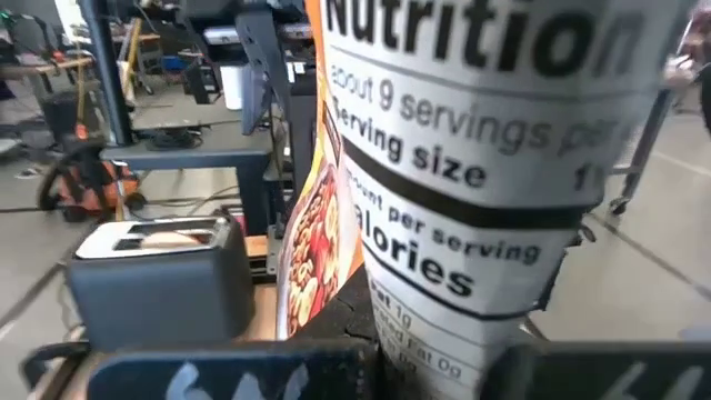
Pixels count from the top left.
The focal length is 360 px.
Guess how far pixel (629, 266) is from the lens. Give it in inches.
84.2 inches.
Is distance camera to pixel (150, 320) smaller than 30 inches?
Yes.
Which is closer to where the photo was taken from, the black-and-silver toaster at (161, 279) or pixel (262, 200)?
The black-and-silver toaster at (161, 279).
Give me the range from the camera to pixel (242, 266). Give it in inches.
23.4 inches.
